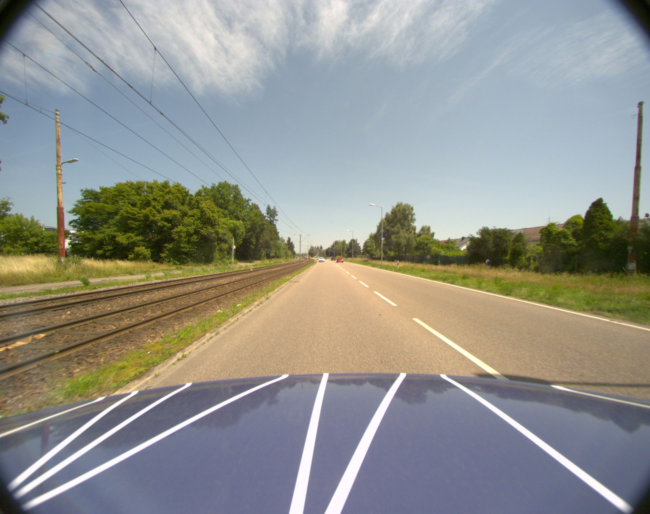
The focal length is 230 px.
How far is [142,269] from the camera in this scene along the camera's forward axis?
20892mm

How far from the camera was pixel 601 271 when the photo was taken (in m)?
14.7

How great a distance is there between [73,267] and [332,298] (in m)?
19.4

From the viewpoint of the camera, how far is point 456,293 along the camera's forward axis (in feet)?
33.3

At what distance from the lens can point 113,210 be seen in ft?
90.6

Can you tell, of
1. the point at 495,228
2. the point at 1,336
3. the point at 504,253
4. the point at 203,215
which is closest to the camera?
the point at 1,336

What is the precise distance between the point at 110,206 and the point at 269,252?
144 ft

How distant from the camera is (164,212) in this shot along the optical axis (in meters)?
27.5

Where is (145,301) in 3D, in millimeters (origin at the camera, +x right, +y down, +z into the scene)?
(-6809, 1561, 8599)

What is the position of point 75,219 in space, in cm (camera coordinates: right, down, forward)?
(-3241, -513, 2951)

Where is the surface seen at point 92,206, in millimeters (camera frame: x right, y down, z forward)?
(-28632, -6429, 27938)

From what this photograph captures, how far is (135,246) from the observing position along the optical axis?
102 ft

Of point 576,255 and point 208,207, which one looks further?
point 208,207

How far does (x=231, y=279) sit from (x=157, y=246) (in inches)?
815

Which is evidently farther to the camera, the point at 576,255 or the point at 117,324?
the point at 576,255

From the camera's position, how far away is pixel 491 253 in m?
24.4

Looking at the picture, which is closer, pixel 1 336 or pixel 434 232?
pixel 1 336

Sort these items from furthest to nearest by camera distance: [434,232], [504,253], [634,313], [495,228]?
[434,232]
[495,228]
[504,253]
[634,313]

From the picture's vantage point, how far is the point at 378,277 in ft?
57.9

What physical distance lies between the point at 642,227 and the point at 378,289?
15553 mm

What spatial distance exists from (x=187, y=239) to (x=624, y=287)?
36.0 meters

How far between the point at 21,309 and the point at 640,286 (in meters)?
20.9

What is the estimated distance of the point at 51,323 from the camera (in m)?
5.68
